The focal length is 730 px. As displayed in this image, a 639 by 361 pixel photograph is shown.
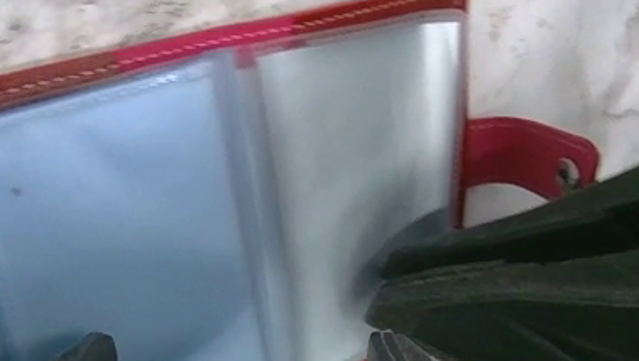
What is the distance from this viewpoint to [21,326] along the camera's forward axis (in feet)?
0.445

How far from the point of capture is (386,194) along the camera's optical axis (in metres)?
0.199

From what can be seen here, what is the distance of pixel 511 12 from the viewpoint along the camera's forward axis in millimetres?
230

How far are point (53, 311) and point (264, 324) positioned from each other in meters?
0.054

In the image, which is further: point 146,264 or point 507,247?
point 507,247

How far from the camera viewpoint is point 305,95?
174 mm

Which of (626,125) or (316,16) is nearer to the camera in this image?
(316,16)

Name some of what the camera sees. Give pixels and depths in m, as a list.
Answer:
- card holder (147,233): 0.150 m

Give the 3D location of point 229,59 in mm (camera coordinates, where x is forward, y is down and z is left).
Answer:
(160, -26, 20)

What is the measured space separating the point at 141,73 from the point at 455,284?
89mm

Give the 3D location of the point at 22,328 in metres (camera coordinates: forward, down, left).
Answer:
(0.136, 0.028, 0.057)

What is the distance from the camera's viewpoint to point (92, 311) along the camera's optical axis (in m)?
0.144

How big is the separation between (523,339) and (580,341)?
0.013m

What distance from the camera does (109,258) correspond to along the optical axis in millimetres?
145

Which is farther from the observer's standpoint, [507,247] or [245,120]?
[507,247]

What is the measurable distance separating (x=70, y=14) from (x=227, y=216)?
0.173ft

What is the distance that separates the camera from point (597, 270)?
0.527 ft

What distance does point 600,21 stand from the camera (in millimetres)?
261
